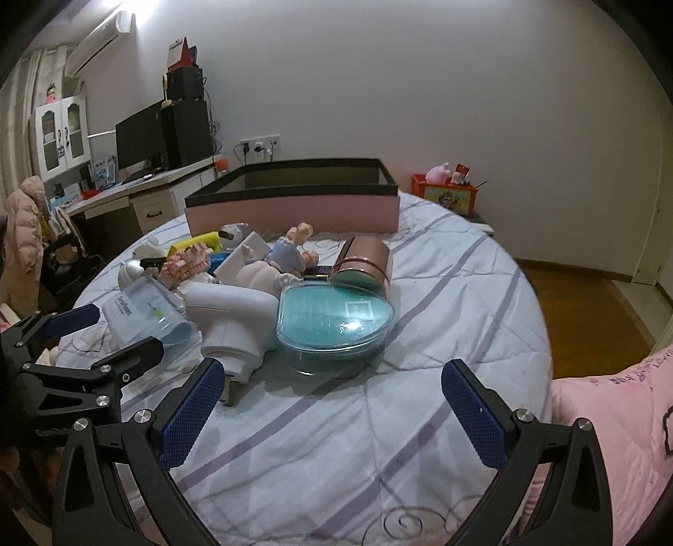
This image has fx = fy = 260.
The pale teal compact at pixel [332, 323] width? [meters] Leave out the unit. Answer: 0.061
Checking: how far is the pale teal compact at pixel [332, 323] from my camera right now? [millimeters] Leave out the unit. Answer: 143
